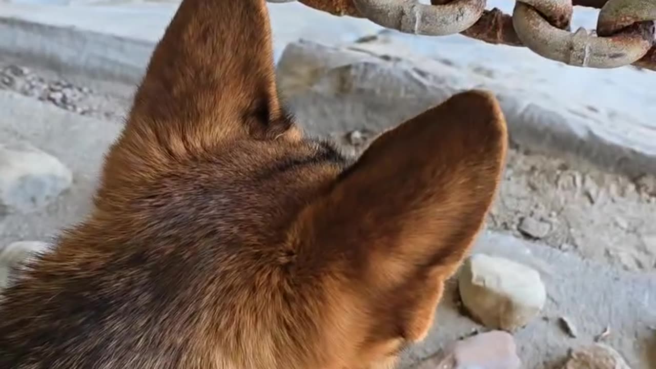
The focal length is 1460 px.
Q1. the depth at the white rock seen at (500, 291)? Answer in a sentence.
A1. The z-distance from the camera to the white rock seen at (500, 291) is 1.31 metres.

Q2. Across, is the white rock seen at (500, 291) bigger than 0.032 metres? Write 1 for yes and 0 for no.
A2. 1

